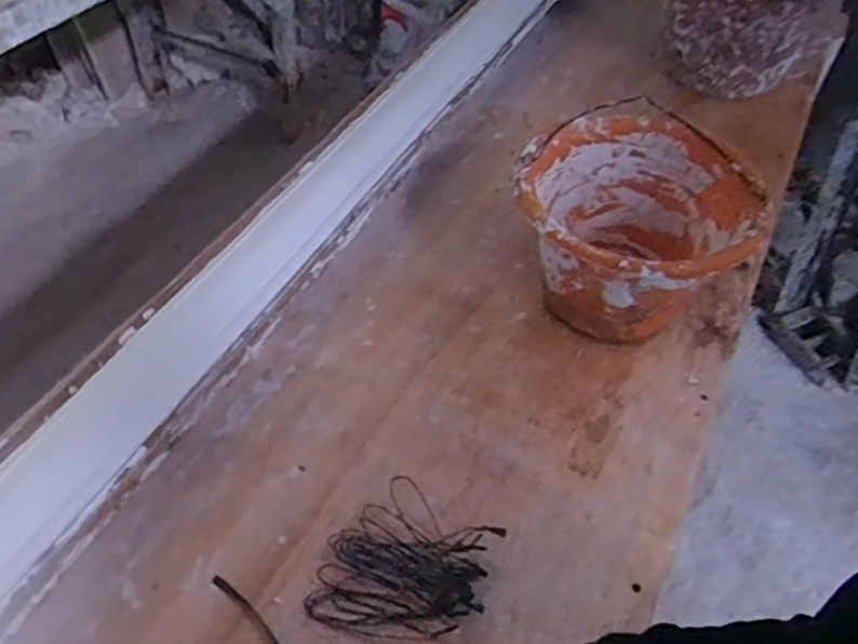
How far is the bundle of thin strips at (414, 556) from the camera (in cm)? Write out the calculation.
Opposite edges: (327, 542), (484, 607)
Physical size ~ 14.7 cm
Size in the image = sqrt((484 - 327)**2 + (607 - 542)**2) = 170 px
Focal length ~ 730 px
Depth = focal length * physical size / size in the image = 730 * 14.7 / 170 = 63.1 cm
